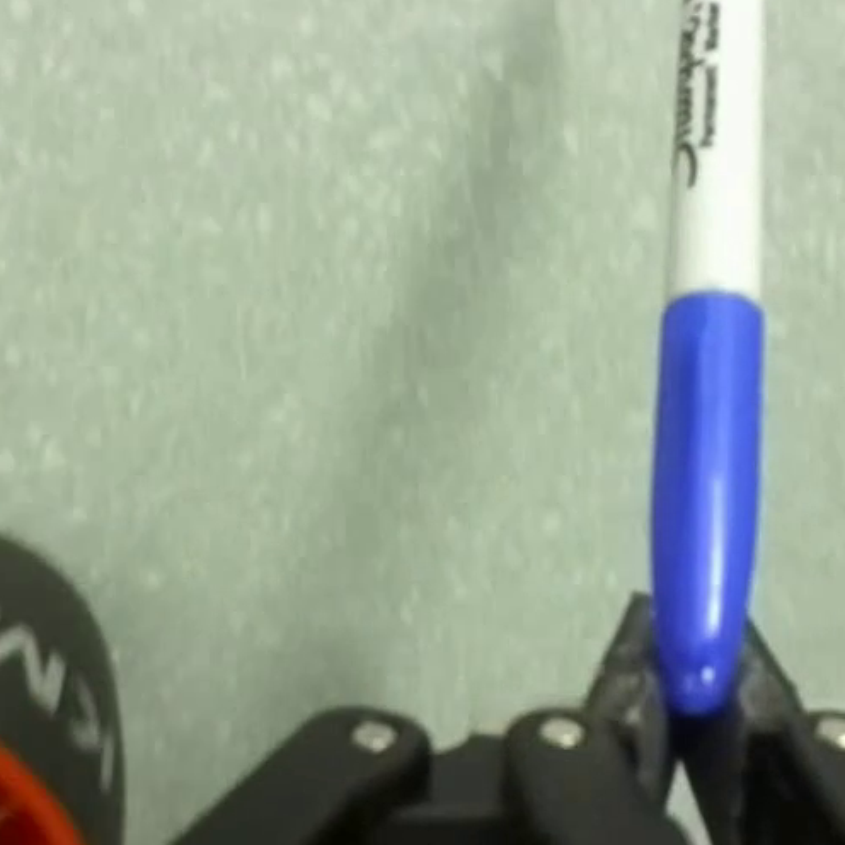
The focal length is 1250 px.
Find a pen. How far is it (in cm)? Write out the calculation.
Pixel: (704, 518)
Endpoints: (666, 307), (759, 311)
Size in the image = √((759 − 666)² + (311 − 307)²) = 93 px
Actual size ≈ 1.1 cm
Distance = focal length × actual size ÷ size in the image = 1250 × 1.1 ÷ 93 = 14.8 cm
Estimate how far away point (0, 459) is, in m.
0.25
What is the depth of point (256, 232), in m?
0.24
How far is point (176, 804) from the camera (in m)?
0.28
